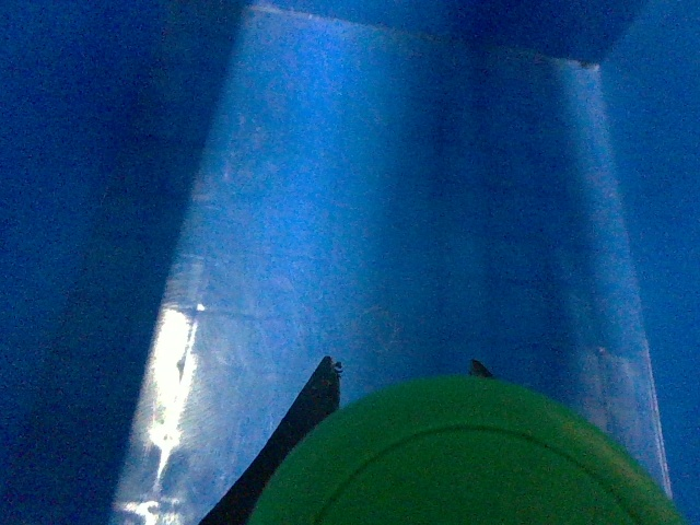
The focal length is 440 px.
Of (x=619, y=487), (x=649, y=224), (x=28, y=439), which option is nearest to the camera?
(x=619, y=487)

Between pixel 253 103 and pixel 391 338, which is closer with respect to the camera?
pixel 391 338

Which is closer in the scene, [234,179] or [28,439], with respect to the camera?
[28,439]

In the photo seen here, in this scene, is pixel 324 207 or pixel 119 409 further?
pixel 324 207

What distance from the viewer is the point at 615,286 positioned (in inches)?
10.62

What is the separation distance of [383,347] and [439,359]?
0.032 m

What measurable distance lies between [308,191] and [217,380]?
0.121 meters

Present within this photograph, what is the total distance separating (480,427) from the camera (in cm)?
6.4

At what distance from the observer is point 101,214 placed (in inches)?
9.73

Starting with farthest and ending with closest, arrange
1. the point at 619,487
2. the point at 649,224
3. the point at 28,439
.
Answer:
the point at 649,224, the point at 28,439, the point at 619,487

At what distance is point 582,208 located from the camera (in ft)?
0.945

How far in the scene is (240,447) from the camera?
213 mm

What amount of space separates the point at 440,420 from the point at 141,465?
0.196 m

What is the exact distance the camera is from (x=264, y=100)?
288mm

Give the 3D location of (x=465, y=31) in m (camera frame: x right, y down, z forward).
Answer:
(0.078, -0.175, 0.317)

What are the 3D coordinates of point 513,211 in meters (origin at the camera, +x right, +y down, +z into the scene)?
(0.100, -0.039, 0.281)

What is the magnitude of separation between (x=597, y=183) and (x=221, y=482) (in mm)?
292

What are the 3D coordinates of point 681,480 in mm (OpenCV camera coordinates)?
(165, 106, 222)

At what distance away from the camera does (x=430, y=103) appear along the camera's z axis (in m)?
0.303

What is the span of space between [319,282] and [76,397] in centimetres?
13.4

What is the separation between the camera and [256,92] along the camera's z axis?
289 millimetres

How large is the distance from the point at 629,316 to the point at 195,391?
0.825 feet

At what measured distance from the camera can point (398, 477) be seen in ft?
0.195
